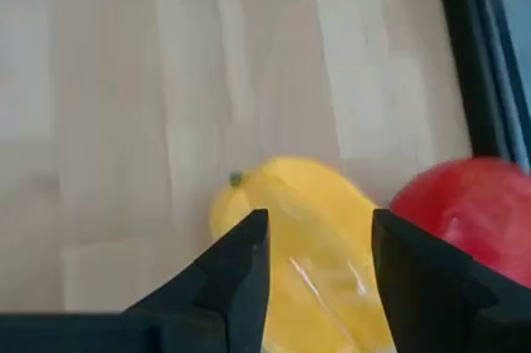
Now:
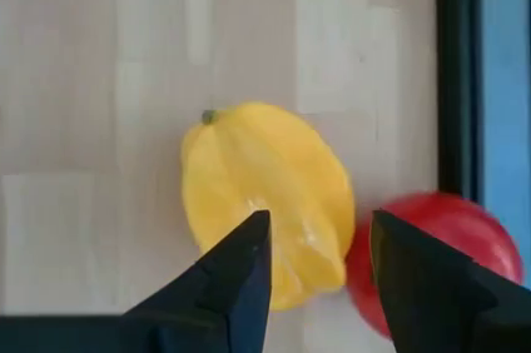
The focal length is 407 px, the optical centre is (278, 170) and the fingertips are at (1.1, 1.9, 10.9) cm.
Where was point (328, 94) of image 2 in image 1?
[366, 138]
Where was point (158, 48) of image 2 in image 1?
[204, 110]
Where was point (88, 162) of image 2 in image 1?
[144, 228]
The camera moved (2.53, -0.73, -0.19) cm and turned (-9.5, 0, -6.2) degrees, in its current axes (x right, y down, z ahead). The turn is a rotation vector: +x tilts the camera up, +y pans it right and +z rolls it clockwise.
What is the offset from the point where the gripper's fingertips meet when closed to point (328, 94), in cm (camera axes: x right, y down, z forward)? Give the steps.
Same point in image 1: (366, 138)
Lens distortion: small
Corrected for the turn = (366, 138) rotated by (9.5, 0, 6.2) degrees = (375, 79)
Parallax in x = 375 - 328 = 47 px
Pixels from centre = 375 - 278 = 97 px
Depth = (focal length * move right - pixels from centre * move ahead) / parallax = (407 * 2.53 - 97 * (-0.19)) / 47 = (1029.71 - (-18.43)) / 47 = 1048.14 / 47 = 22.3 cm
Right of the camera = (x - centre x) * depth / focal length = (328 - 278) * 22.3 / 407 = 2.7 cm
Down from the camera = (y - centre y) * depth / focal length = (94 - 170) * 22.3 / 407 = -4.2 cm
From the fingertips = (right, down, depth) - fingertips = (2.7, -4.2, 22.3) - (1.1, 1.9, 10.9) = (1.6, -6.1, 11.4) cm
Between the fingers? no
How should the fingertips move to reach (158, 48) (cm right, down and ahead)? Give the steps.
Same point in image 1: (204, 110)
Lens distortion: small
Corrected for the turn = (204, 110) rotated by (9.5, 0, 6.2) degrees = (212, 31)
Parallax in x = 212 - 158 = 54 px
Pixels from centre = 212 - 278 = -66 px
Depth = (focal length * move right - pixels from centre * move ahead) / parallax = (407 * 2.53 - (-66) * (-0.19)) / 54 = (1029.71 - 12.54) / 54 = 1017.17 / 54 = 18.8 cm
Right of the camera = (x - centre x) * depth / focal length = (158 - 278) * 18.8 / 407 = -5.5 cm
Down from the camera = (y - centre y) * depth / focal length = (48 - 170) * 18.8 / 407 = -5.6 cm
From the fingertips = (right, down, depth) - fingertips = (-5.5, -5.6, 18.8) - (1.1, 1.9, 10.9) = (-6.6, -7.5, 7.9) cm
Between the fingers? no
